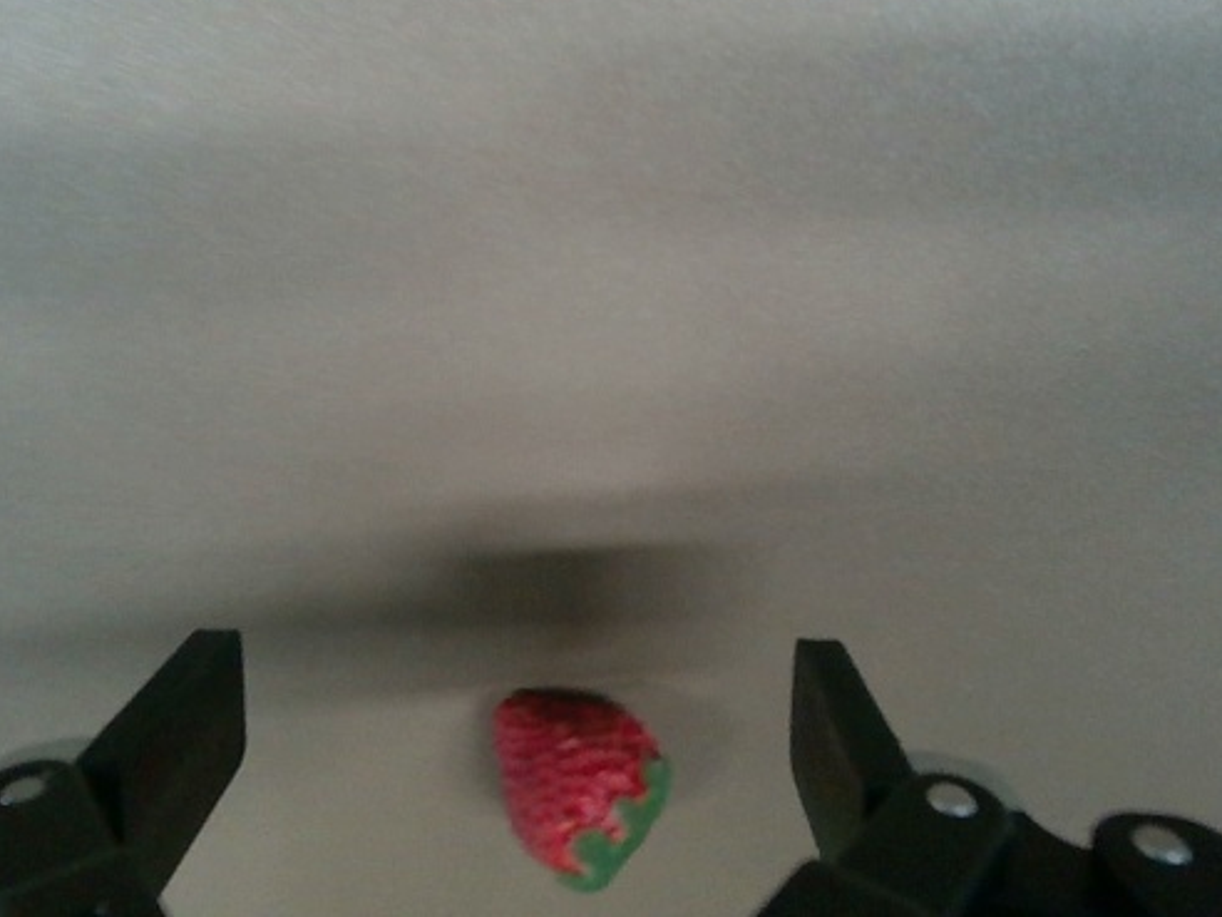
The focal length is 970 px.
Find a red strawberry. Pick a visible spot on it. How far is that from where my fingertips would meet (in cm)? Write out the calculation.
Where the fingertips would meet: pixel (518, 695), depth ≈ 16.4 cm
Red strawberry: pixel (584, 774), depth ≈ 17.5 cm
Ahead = object depth - fingertip depth = 17.5 - 16.4 = 1.1 cm
Right of the fingertips ≈ 1.1 cm
Down from the fingertips ≈ 1.8 cm
Distance = sqrt(ahead^2 + right^2 + down^2) = sqrt(1.1^2 + 1.1^2 + 1.8^2) = 2.4 cm
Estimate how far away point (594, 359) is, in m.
0.17
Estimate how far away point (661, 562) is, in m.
0.18
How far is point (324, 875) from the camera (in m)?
0.20
